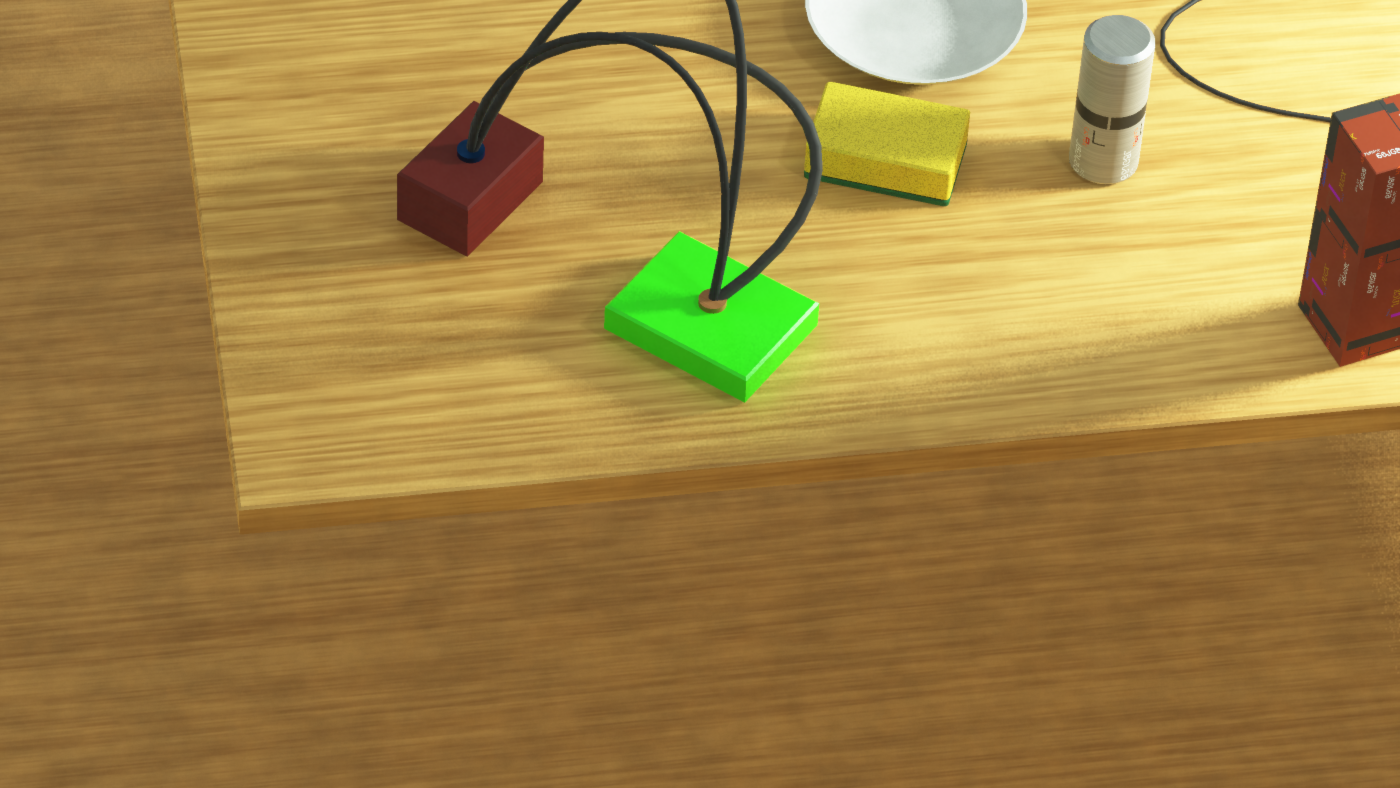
Prompt: How far apart, point to point, are the sponge at (889,143) and the can at (1111,99)?
Response: 17 cm.

Prompt: Has the sponge at (889,143) got more than 800 cm of space between it and the camera? (Y/N)
Response: N.

Prompt: Compute the depth of pixel (437,571) in camera coordinates.
Response: 475 cm.

Prompt: what is distance between pixel (897,255) and pixel (996,25)
Response: 25 cm.

